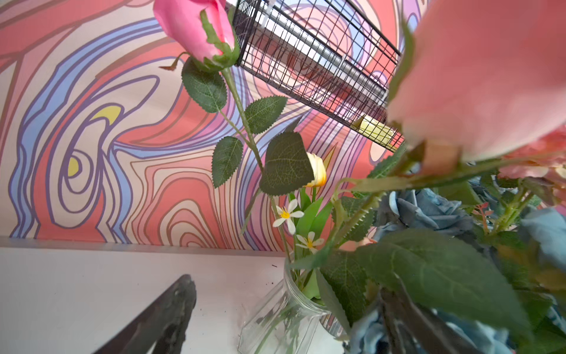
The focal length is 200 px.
<question>Ranking the objects by how close they appear to the image's bottom edge, closest first, does the pink rose located at (177, 14) rank above the leaf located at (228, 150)?</question>
<answer>No.</answer>
<question>Which direction, right or left, would a camera pan that heads away from the pink rose located at (177, 14)?</question>
<answer>Right.</answer>
<question>Reading the image from its top edge downward, does the pink rose located at (177, 14) come before the leaf?</question>
<answer>Yes.</answer>
<question>To close up the packing gap between the gripper and the pink rose located at (177, 14), which direction should the pink rose located at (177, 14) be pushed, as seen from the camera, left or right?</question>
<answer>Right.</answer>
